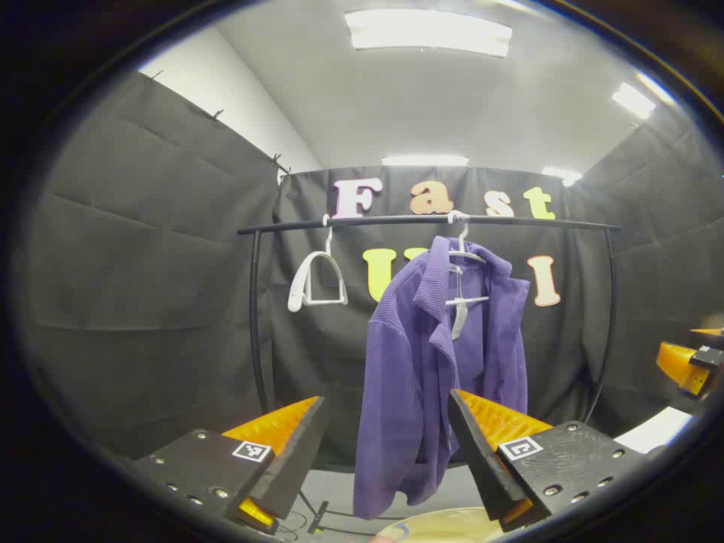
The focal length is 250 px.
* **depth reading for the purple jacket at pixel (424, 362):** 34.6 centimetres
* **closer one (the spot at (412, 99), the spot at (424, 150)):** the spot at (412, 99)
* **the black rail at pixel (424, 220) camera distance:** 50.9 centimetres
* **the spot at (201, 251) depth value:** 93.2 centimetres
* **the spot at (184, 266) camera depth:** 82.1 centimetres
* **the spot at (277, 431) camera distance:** 8.9 centimetres
